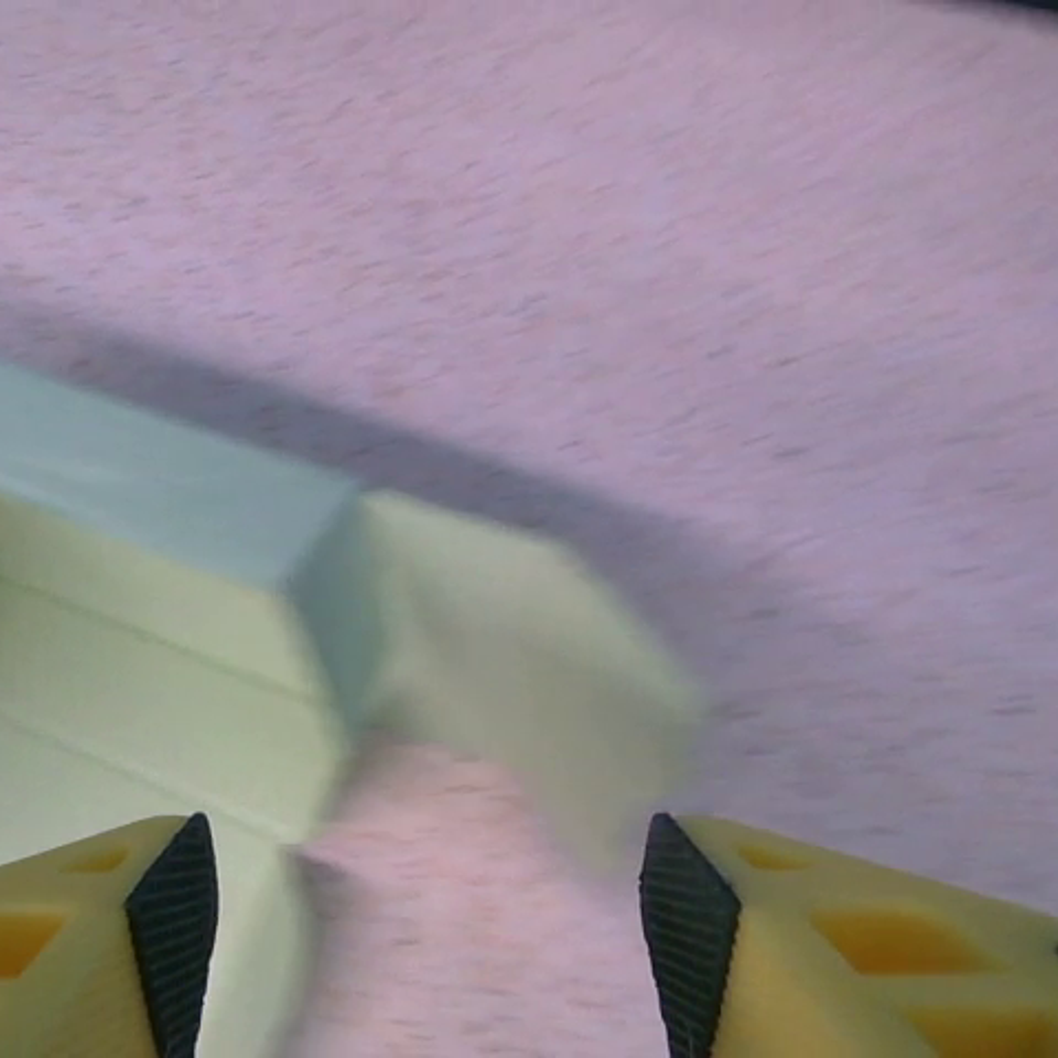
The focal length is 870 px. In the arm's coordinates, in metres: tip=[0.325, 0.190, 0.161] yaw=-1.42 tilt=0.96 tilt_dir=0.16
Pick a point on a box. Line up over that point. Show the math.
Box: at (84, 474)
Where the gripper would land: (438, 945)
Offset right in the image ≈ -0.071 m
Offset up in the image ≈ 0.082 m
Image right, in the arm's axes = (cos(yaw), sin(yaw)) = (cos(-1.42), sin(-1.42)) = (0.150, -0.989)
Image up, in the arm's axes = (-sin(yaw), cos(yaw)) = (0.989, 0.150)
Move = offset right * image right + offset up * image up = -0.071 * (0.150, -0.989) + 0.082 * (0.989, 0.150) = (0.070, 0.083) m
New position = tip + move = (0.325, 0.190) + (0.070, 0.083) = (0.395, 0.273) m
Distance to move = sqrt(0.070^2 + 0.083^2) = 0.109 m
Lined up before the move (within 0.02 m)? 0.109 >= 0.02, so no
